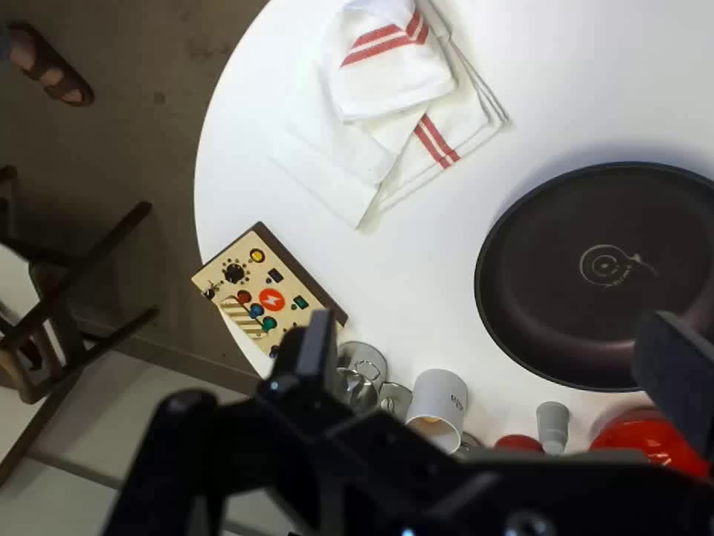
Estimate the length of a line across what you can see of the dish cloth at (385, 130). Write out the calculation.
Real span ≈ 20.3 cm
Opposite edges: (324, 39), (422, 184)
Span in the image = √((422 − 324)² + (184 − 39)²) = 175 px
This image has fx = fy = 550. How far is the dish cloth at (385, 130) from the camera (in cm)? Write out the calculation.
Distance from the camera = focal length × real span / span in the image = 550 × 20.3 / 175 = 63.8 cm
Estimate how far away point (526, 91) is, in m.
0.596
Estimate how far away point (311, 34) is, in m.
0.635
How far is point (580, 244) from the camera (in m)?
0.671
